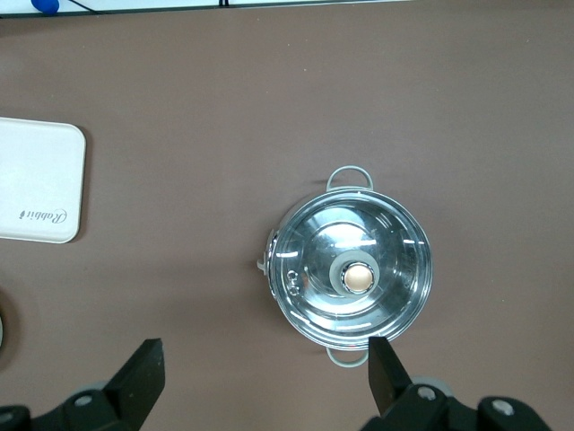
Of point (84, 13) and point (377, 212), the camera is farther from point (84, 13).
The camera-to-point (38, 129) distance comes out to 631 millimetres.
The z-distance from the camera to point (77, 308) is 644 millimetres.
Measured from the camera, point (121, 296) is 643 millimetres away.
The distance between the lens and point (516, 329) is 642 millimetres.
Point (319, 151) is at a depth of 636 millimetres.
